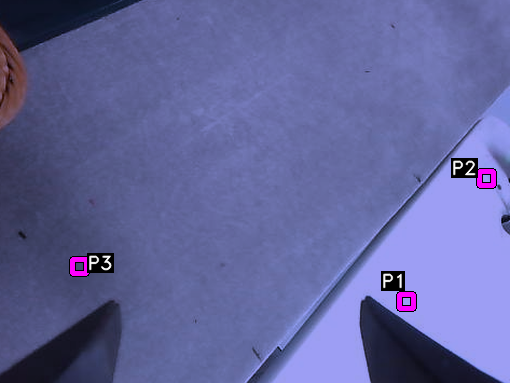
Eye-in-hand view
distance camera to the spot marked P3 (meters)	0.28
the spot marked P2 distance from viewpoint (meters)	0.47
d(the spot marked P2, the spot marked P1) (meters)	0.17
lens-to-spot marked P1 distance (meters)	0.38
